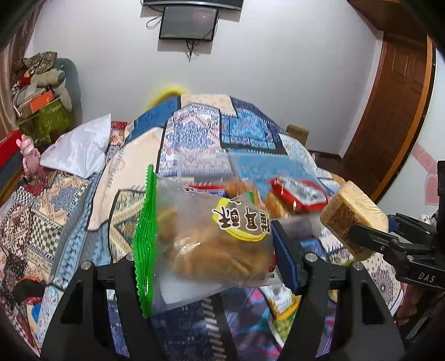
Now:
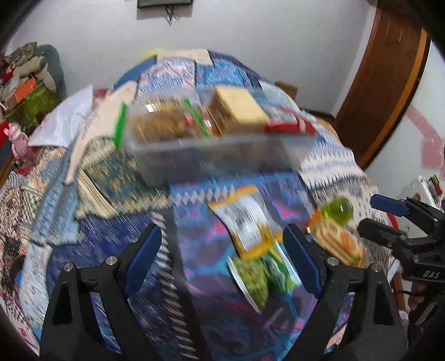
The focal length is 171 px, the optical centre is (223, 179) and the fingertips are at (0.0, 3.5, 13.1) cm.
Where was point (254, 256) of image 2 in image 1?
[286, 315]
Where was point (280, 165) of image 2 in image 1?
[304, 233]
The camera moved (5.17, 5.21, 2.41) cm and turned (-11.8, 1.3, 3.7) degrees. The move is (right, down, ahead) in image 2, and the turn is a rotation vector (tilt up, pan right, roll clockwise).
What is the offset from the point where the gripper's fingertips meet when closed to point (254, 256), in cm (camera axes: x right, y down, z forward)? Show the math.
Match in image 1: (286, 315)
Lens distortion: too large to triangulate
Estimated depth ≈ 15.6 cm
Right of the camera ≈ 3.1 cm
Down from the camera ≈ 7.6 cm
Offset = (right, down, depth) − fingertips = (3.1, 7.6, 15.6) − (0.0, 3.5, 13.1) = (3.1, 4.1, 2.5) cm
Would the fingertips close on that exact spot? no
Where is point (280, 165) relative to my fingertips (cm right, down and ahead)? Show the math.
Match in image 1: (304, 233)
Lens distortion: too large to triangulate
Estimated depth ≈ 25.8 cm
Right of the camera ≈ 9.1 cm
Down from the camera ≈ -2.1 cm
Offset = (right, down, depth) − fingertips = (9.1, -2.1, 25.8) − (0.0, 3.5, 13.1) = (9.1, -5.6, 12.7) cm
Would the fingertips close on that exact spot? no
